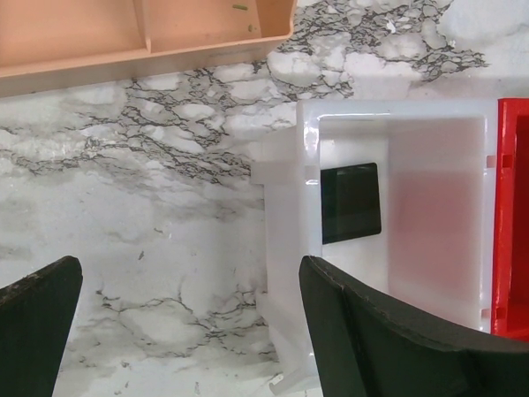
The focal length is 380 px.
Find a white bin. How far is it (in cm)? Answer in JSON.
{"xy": [428, 141], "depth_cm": 24.8}
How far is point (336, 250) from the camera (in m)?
0.284
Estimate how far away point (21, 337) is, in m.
0.100
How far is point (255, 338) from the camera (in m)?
0.276
